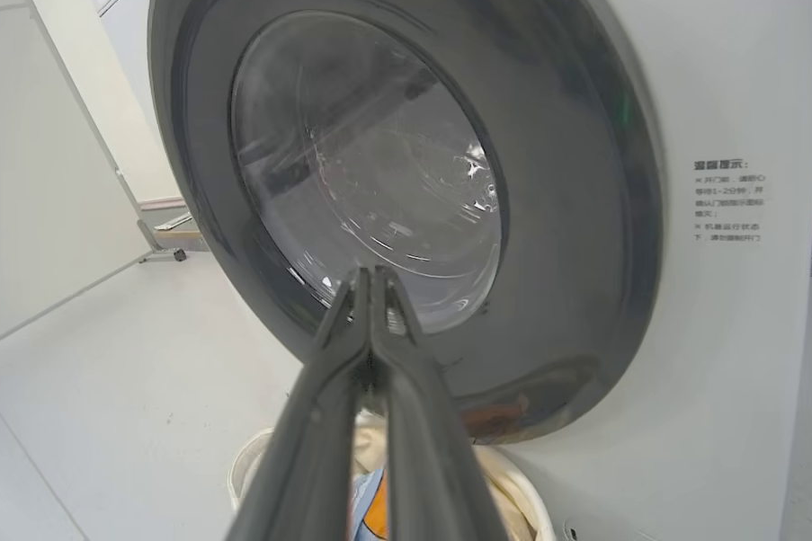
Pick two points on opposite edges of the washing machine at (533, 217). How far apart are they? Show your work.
Real size: about 51.7 cm
Edges: (195, 217), (811, 217)
Size in the image = 811 - 195 = 616 px
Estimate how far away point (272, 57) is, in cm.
39.6
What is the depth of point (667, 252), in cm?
25.5
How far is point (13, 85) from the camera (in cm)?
187.4
